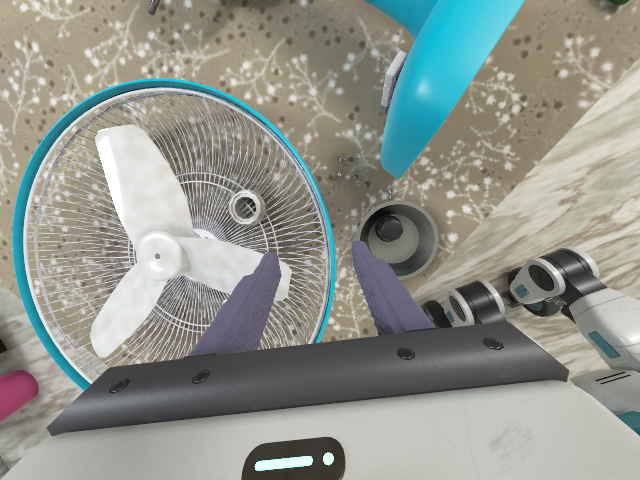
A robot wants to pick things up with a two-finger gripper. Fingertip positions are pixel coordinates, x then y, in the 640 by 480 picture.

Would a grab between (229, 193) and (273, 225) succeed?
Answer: Yes

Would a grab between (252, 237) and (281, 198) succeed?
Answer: No

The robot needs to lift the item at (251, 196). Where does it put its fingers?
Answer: [[251, 184], [253, 232]]

